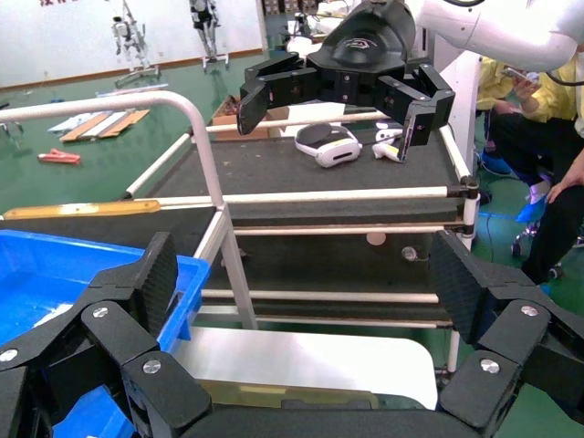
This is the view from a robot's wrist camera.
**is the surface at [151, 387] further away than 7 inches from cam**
no

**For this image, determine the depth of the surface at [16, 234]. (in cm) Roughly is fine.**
That's 60 centimeters.

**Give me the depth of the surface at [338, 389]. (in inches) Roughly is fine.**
28 inches, roughly.

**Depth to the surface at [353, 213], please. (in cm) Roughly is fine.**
Close to 126 centimeters.

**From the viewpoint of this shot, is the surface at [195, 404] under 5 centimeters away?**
no

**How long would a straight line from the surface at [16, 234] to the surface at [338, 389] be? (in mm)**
Looks like 598 millimeters.

